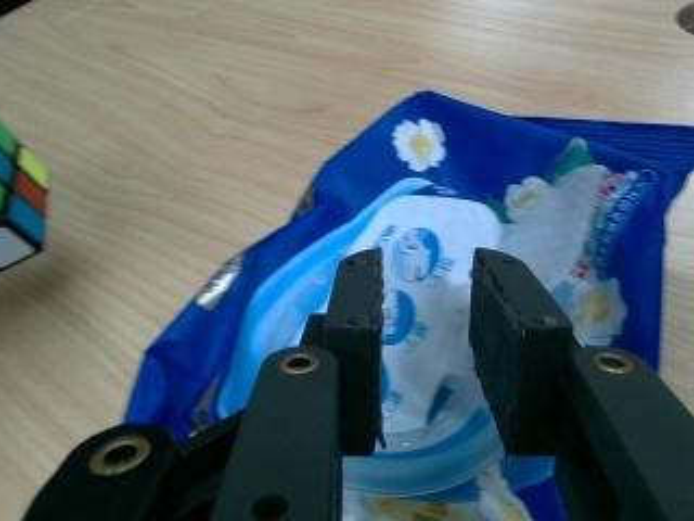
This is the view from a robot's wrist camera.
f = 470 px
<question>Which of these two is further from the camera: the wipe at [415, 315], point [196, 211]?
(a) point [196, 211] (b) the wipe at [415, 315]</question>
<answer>(a)</answer>
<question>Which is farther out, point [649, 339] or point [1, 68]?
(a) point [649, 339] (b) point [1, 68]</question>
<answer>(b)</answer>
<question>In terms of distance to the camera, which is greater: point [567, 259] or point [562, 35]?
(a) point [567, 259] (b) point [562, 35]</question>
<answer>(b)</answer>
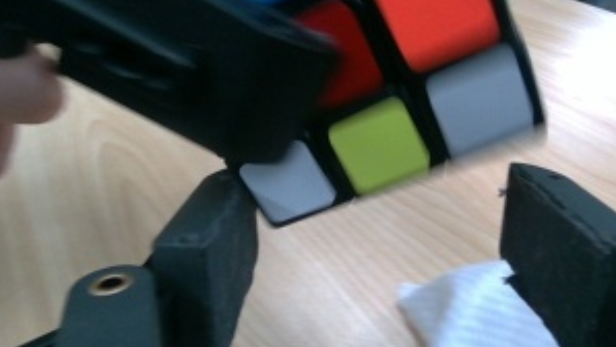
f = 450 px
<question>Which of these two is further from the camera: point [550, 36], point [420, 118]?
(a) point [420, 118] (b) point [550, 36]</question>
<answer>(b)</answer>
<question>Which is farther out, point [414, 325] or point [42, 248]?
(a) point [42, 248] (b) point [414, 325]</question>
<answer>(a)</answer>
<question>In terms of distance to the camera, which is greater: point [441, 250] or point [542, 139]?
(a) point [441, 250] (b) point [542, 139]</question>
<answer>(b)</answer>
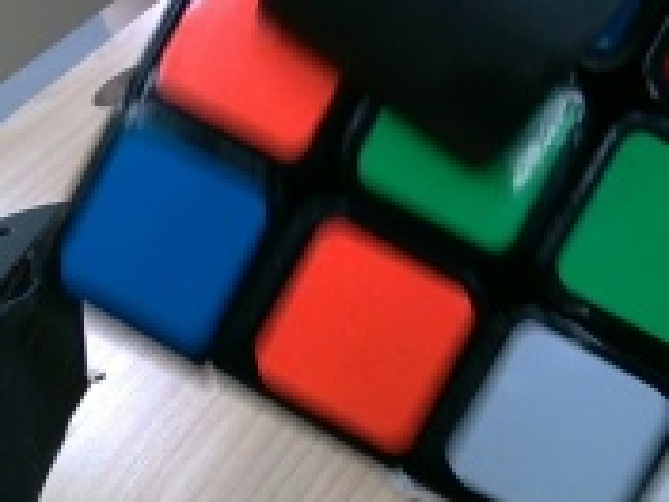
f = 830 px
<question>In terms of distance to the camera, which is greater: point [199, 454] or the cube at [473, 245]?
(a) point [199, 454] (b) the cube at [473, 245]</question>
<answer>(a)</answer>
